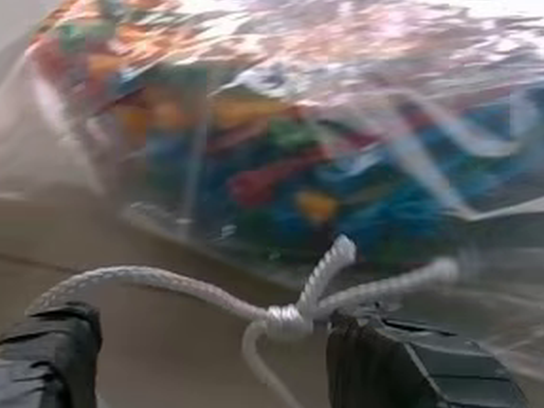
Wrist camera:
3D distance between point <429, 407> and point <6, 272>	176 millimeters
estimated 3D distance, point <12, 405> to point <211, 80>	142 millimeters
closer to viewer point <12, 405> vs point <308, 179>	Point <12, 405>
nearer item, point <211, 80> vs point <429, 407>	Point <429, 407>
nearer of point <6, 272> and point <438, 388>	Point <438, 388>
